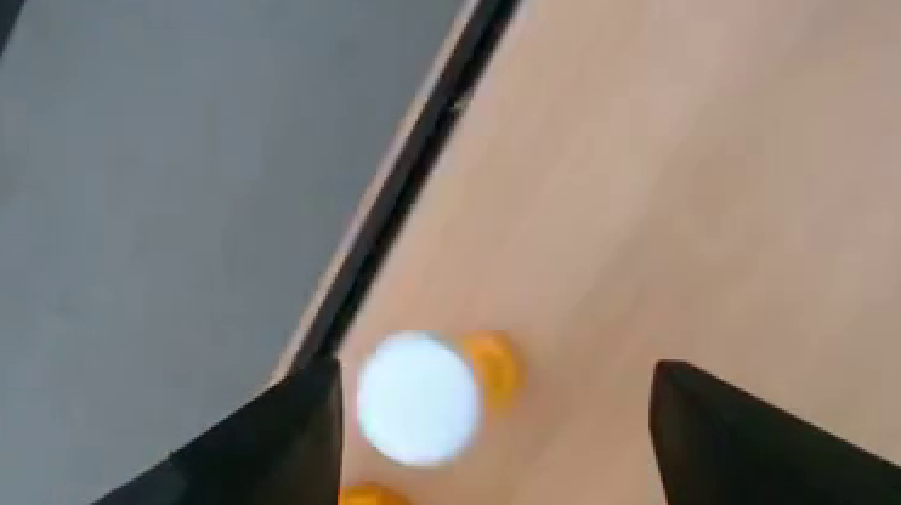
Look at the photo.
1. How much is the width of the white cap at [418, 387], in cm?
2.5
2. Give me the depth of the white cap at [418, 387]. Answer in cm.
15.7
